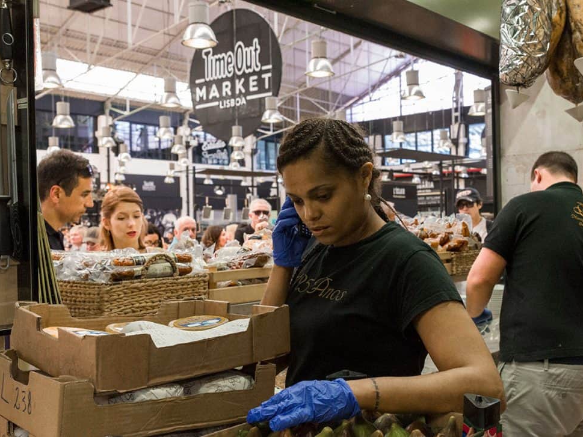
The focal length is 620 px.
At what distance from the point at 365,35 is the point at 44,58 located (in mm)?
5483

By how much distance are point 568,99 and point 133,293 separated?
186 cm

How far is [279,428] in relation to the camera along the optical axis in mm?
1234

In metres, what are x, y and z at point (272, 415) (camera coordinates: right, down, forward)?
(-0.04, 0.40, 1.26)

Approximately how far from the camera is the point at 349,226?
1.65 metres

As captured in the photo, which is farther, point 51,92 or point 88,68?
point 51,92

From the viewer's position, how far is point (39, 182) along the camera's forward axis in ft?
10.8

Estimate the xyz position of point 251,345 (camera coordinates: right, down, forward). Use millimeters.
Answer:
(-94, 297, 1449)

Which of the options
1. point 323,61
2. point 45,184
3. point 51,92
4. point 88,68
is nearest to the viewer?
point 45,184

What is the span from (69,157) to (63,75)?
1454cm

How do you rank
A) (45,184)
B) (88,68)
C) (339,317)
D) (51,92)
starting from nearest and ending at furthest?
(339,317) → (45,184) → (88,68) → (51,92)

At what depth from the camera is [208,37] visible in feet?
17.1

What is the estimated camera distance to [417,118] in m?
21.4

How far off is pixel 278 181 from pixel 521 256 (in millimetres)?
9631

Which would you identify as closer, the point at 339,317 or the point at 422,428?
the point at 422,428

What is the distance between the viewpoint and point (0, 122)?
6.84 ft

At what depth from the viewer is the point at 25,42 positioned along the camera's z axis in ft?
7.05

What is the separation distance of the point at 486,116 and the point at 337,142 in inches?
165

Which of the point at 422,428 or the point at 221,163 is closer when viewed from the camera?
the point at 422,428

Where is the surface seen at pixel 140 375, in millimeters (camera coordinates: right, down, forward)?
(-302, 315, 1239)

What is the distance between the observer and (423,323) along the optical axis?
1.45 m

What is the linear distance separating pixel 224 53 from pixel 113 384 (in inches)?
185

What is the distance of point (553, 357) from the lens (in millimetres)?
2679
